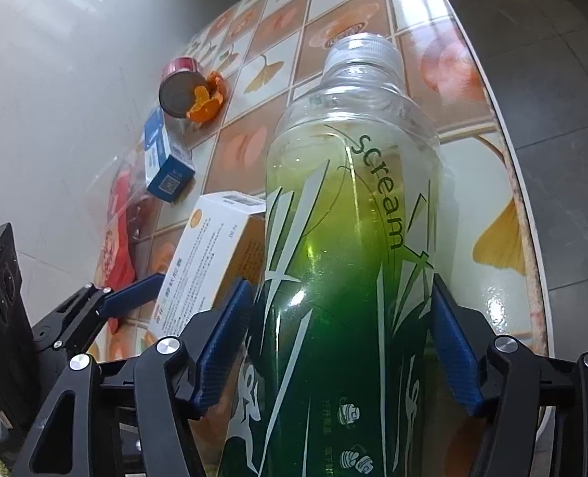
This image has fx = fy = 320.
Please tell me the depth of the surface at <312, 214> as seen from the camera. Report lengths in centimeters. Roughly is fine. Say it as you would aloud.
Ten centimetres
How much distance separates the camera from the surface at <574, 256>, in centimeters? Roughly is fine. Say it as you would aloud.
Forty-one centimetres
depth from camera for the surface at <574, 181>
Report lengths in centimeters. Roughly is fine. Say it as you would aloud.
Forty-three centimetres
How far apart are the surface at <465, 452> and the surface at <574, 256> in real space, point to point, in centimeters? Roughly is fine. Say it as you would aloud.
Fifty-three centimetres
